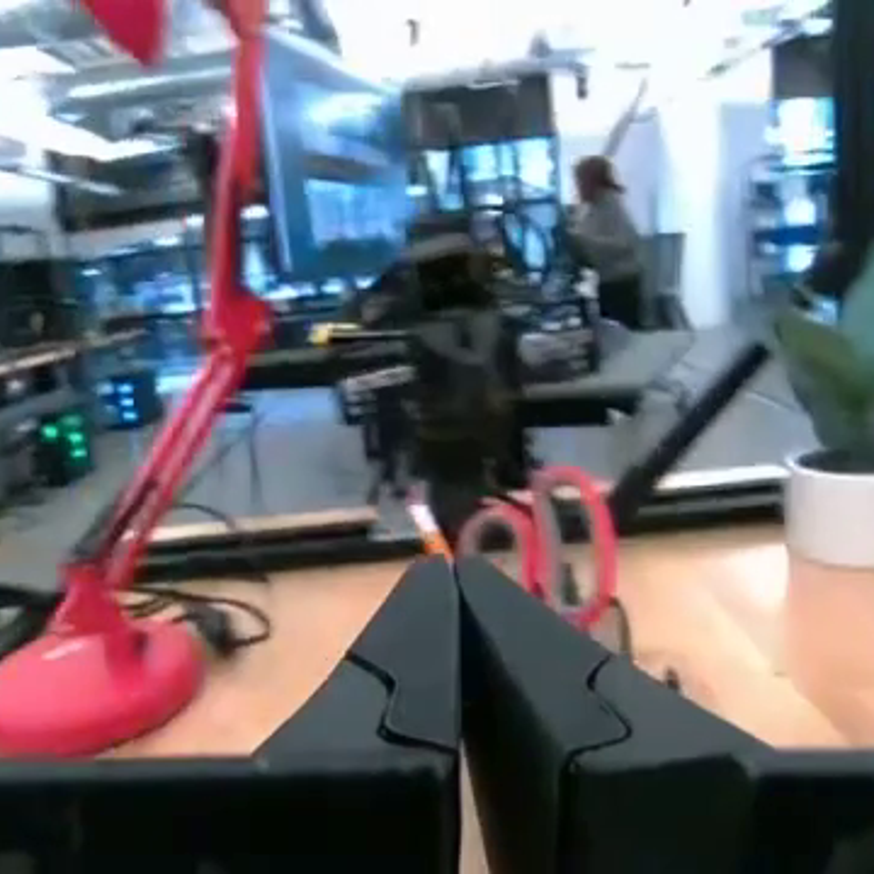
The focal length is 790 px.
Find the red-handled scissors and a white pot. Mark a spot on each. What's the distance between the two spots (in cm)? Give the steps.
Red-handled scissors: at (530, 523), depth ≈ 36.4 cm
White pot: at (860, 513), depth ≈ 57.9 cm
Gap in the image plane ≈ 28.9 cm
Depth gap = 57.9 − 36.4 = 21.5 cm
Total distance = √(gap in the image plane² + depth gap²) = √(28.9² + 21.5²) = 36.0 cm
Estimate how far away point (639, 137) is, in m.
4.38
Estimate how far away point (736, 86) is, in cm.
432.8
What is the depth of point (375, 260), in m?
1.55
